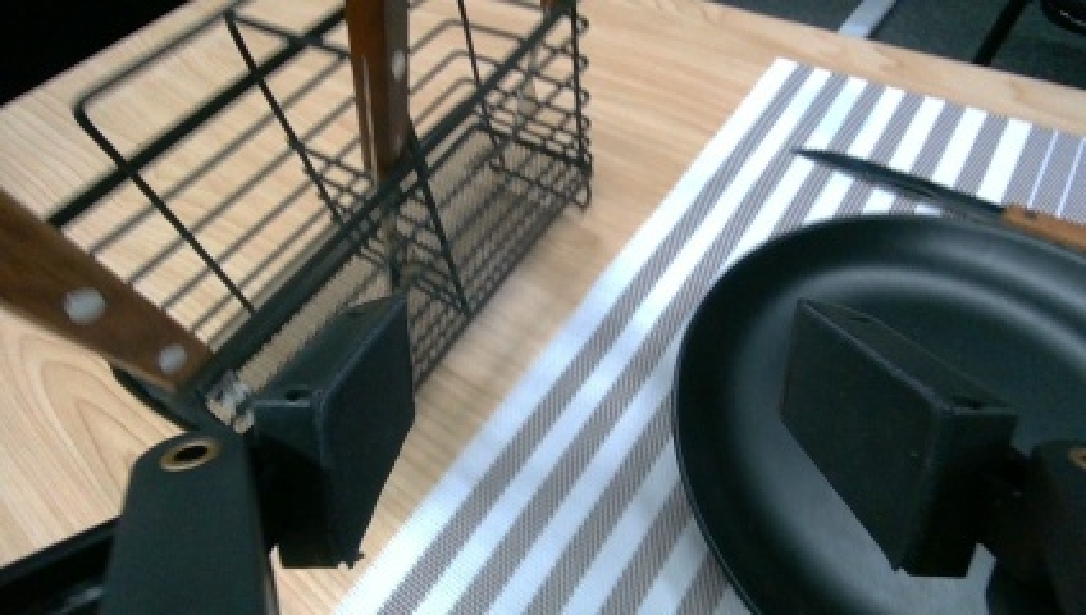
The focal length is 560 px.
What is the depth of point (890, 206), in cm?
29.5
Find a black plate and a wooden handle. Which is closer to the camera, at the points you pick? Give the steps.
Black plate: pixel (979, 288), depth ≈ 24.6 cm
Wooden handle: pixel (65, 293), depth ≈ 9.7 cm
Depths: 9.7 < 24.6
Closer to the camera: wooden handle
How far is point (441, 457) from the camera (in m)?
0.245
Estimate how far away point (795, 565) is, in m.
0.195
